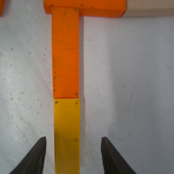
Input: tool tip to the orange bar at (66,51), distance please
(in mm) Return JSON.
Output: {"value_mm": 87}
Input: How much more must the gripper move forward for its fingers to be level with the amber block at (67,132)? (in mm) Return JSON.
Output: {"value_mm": 14}
